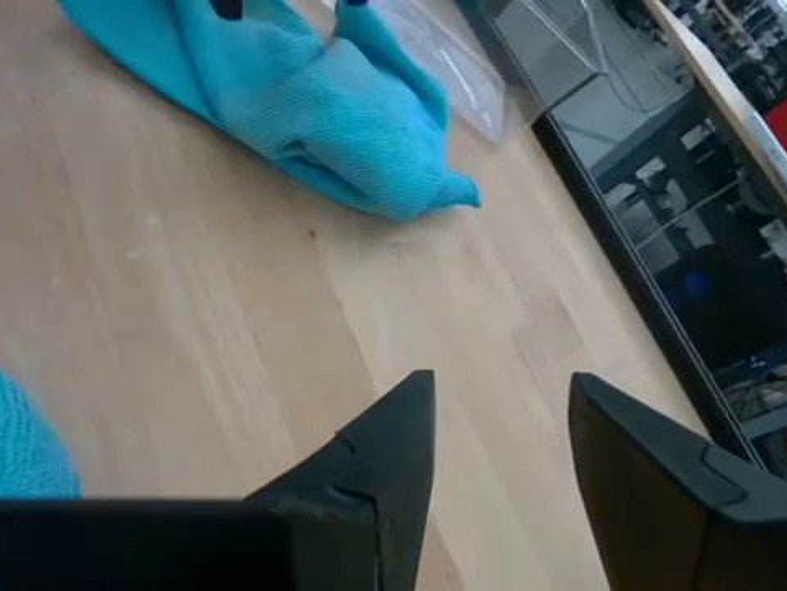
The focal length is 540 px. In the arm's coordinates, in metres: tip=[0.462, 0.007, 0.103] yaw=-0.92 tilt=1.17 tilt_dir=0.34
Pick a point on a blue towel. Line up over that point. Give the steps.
Blue towel: pixel (333, 107)
Going straight down, the gripper lands at: (287, 531)
Gap right in the image ≈ -0.036 m (as if seen from straight overhead; perspective puts the point's pixel right of the landing spot)
Gap up in the image ≈ 0.163 m
Image right, in the arm's axes = (cos(yaw), sin(yaw)) = (cos(-0.92), sin(-0.92)) = (0.606, -0.796)
Image up, in the arm's axes = (-sin(yaw), cos(yaw)) = (0.796, 0.606)
Move = gap right × image right + gap up × image up = -0.036 × (0.606, -0.796) + 0.163 × (0.796, 0.606) = (0.108, 0.127) m
Goal = tip + move = (0.462, 0.007) + (0.108, 0.127) = (0.570, 0.134) m
Length of the move = √(0.108² + 0.127²) = 0.167 m
Lined up already (within 0.02 m)? 0.167 ≥ 0.02, so no
